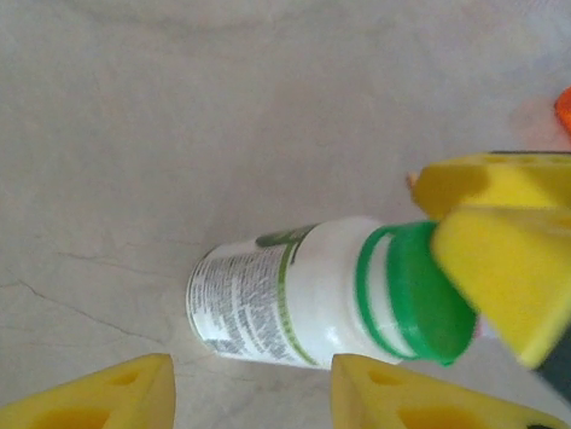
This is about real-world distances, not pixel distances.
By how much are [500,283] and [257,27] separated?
0.646 ft

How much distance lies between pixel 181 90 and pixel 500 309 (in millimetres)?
164

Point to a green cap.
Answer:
(420, 295)

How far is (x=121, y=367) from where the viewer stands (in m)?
0.081

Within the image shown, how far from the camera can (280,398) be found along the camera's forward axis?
224 mm

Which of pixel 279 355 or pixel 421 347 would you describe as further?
pixel 279 355

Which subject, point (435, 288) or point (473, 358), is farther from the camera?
point (473, 358)

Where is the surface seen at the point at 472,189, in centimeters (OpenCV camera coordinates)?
(6.6, -0.9, 17.4)

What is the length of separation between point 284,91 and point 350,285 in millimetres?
156

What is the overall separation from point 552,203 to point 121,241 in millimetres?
160

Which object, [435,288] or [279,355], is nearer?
[435,288]

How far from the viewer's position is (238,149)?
0.770ft

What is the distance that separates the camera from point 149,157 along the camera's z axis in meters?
0.202

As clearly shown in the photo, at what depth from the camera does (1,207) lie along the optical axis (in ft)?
0.525

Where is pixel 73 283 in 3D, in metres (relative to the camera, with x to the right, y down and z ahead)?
(-0.079, 0.026, 0.172)

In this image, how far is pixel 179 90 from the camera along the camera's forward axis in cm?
21.8

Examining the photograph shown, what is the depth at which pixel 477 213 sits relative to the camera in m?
0.125

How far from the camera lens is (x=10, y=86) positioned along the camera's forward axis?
16.9 centimetres
